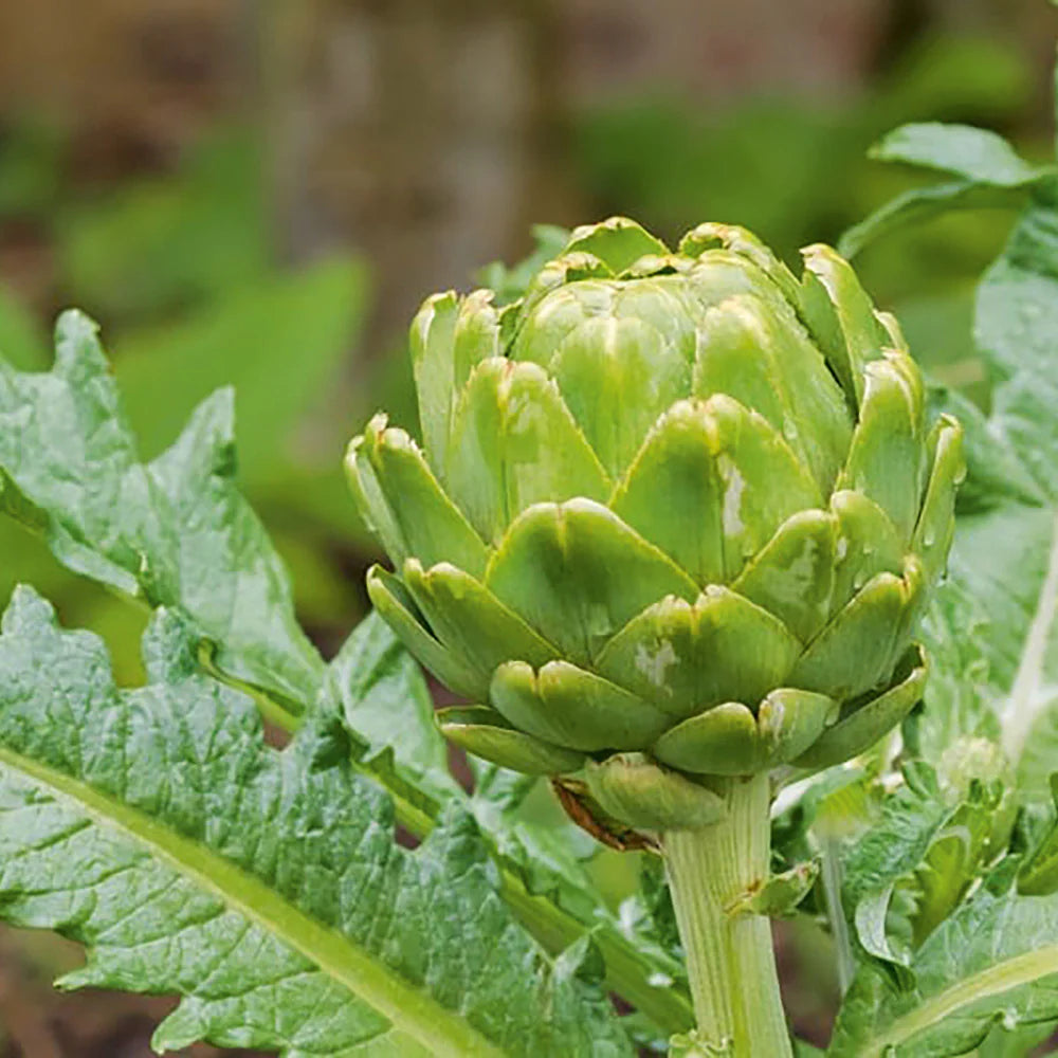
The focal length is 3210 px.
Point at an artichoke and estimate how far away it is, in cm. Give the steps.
Location: (663, 514)
Endpoints: (376, 531), (951, 497)
Span in pixels = √((951 − 376)² + (531 − 497)²) = 576 px
True span ≈ 9.6 cm
Distance from the camera = focal length × true span ÷ span in pixels = 3210 × 9.6 ÷ 576 = 53.5 cm
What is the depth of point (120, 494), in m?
0.687
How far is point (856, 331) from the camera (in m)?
0.549
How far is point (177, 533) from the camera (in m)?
0.698
